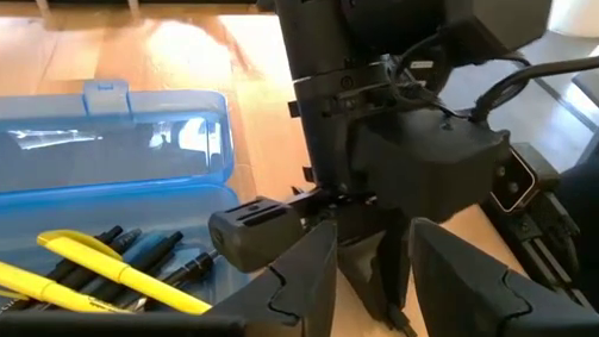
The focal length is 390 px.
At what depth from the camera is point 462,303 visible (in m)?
0.07

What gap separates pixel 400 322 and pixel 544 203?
0.15 metres

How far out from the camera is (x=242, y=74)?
443mm

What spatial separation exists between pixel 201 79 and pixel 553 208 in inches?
14.15

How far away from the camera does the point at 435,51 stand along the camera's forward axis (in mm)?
168

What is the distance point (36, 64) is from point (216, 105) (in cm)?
20.4

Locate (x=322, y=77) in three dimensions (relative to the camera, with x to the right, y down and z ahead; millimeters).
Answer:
(12, -48, 203)

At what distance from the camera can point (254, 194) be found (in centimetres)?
31.8

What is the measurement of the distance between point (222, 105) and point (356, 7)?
233 mm

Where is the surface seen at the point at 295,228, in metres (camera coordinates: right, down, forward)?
(-0.001, 0.030, 0.198)

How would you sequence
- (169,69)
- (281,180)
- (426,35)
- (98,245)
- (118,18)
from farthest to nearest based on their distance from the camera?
1. (118,18)
2. (169,69)
3. (281,180)
4. (98,245)
5. (426,35)

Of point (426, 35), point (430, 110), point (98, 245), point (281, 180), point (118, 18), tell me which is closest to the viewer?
point (426, 35)

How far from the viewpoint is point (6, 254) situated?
10.32 inches

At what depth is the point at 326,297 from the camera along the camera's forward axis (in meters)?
0.08

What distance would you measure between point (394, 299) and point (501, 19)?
18.1 cm

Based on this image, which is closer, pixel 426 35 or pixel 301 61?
pixel 426 35

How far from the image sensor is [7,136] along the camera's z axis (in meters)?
0.34

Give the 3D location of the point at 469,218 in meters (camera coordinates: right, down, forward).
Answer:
(0.145, 0.042, 0.317)

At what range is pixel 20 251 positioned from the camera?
0.867 ft

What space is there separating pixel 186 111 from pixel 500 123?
5.434 feet

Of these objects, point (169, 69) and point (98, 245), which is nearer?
point (98, 245)

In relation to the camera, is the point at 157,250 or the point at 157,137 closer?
the point at 157,250

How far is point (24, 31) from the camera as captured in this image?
470mm
